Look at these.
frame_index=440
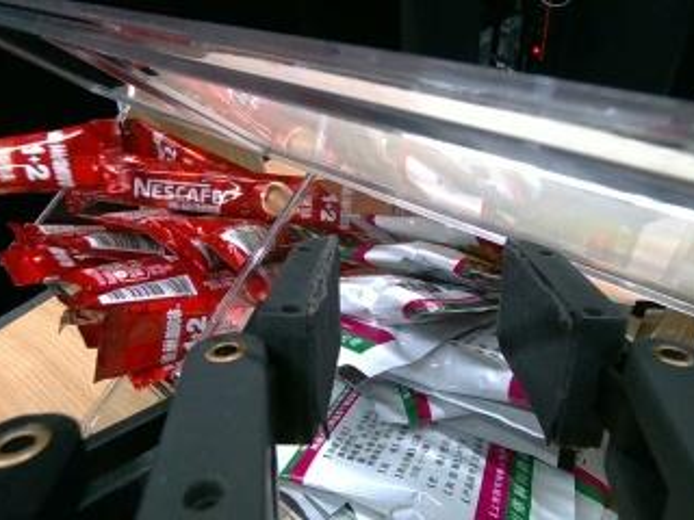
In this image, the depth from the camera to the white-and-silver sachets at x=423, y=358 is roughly 137 millimeters.
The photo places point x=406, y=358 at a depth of 133 millimeters.
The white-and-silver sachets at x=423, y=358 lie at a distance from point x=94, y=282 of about 118 millimeters.
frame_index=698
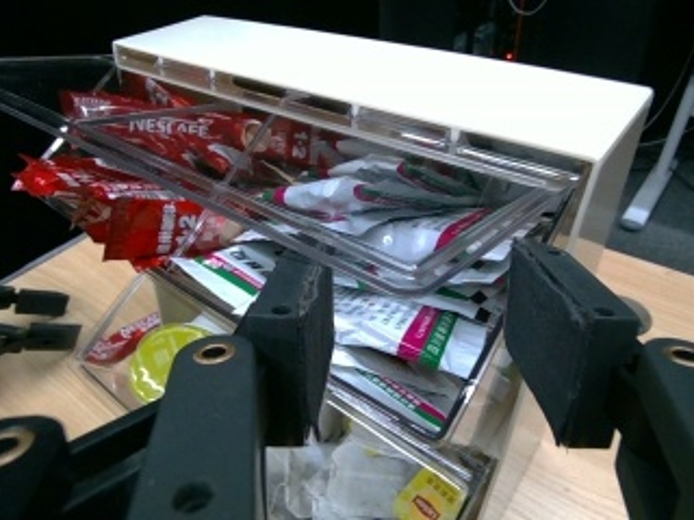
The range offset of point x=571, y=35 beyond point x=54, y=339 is 1114 millimeters.
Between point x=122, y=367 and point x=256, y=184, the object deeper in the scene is point x=122, y=367.
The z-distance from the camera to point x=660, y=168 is 1564 millimeters.
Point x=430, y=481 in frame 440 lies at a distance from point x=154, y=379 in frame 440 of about 96 millimeters.
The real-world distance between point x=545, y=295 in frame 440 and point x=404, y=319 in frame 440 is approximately 62 millimeters.
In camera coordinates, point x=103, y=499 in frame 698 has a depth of 64 millimeters.
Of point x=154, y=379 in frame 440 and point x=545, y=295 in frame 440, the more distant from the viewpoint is point x=154, y=379 in frame 440.
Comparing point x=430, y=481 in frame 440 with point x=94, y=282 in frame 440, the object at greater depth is point x=94, y=282 in frame 440.
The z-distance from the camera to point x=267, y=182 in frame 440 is 207 millimeters.
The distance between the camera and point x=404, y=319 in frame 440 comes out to 136 millimeters.
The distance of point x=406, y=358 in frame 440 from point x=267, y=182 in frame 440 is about 109 millimeters.
